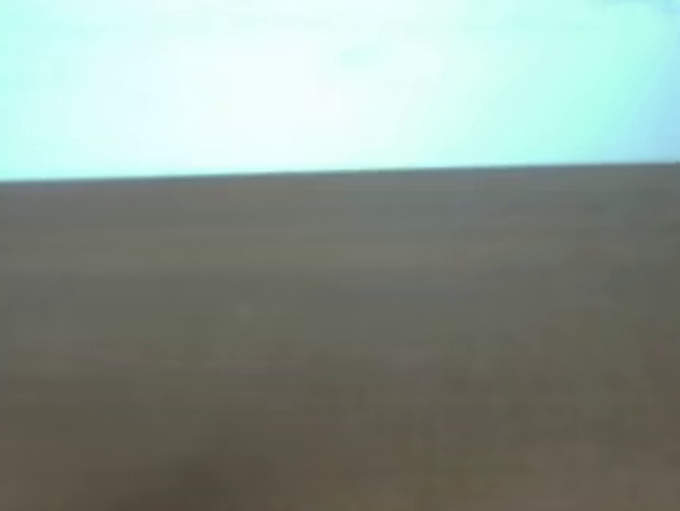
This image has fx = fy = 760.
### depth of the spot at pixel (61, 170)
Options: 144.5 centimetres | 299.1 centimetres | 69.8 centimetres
69.8 centimetres

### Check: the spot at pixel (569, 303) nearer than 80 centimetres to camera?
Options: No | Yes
Yes

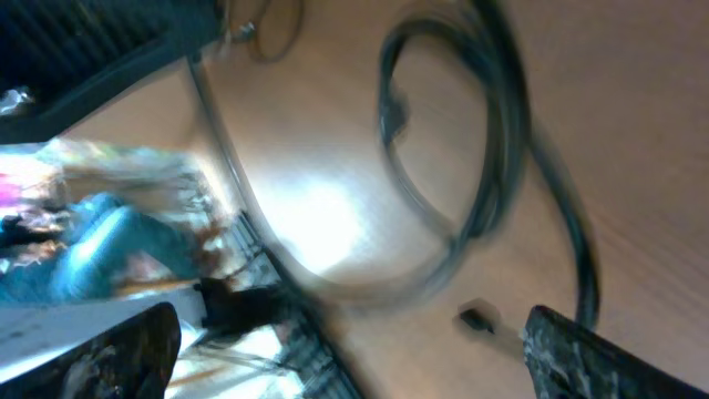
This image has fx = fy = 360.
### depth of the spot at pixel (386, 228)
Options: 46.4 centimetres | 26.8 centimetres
46.4 centimetres

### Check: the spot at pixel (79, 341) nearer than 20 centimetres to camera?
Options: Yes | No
No

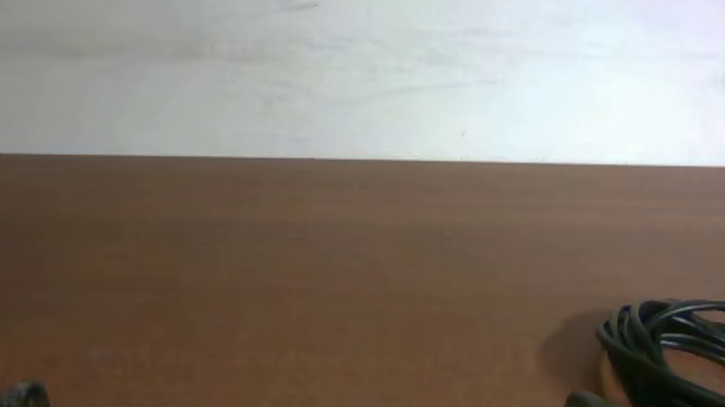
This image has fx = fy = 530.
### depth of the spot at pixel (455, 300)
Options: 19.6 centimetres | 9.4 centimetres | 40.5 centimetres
40.5 centimetres

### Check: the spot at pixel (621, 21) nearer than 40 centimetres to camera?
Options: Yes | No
No

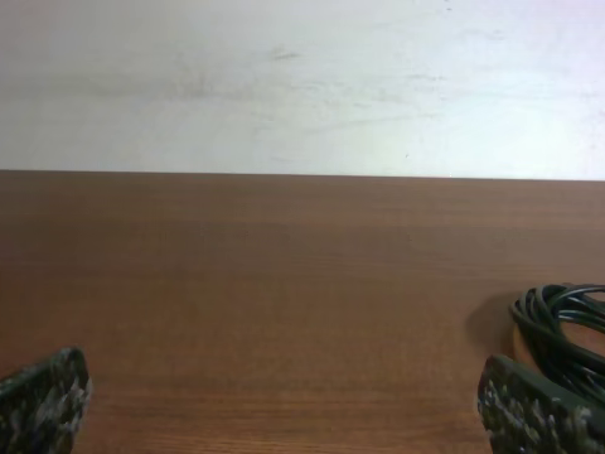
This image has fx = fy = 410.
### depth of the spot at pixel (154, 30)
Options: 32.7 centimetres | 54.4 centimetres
54.4 centimetres

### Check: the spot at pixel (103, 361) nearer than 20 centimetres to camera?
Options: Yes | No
No

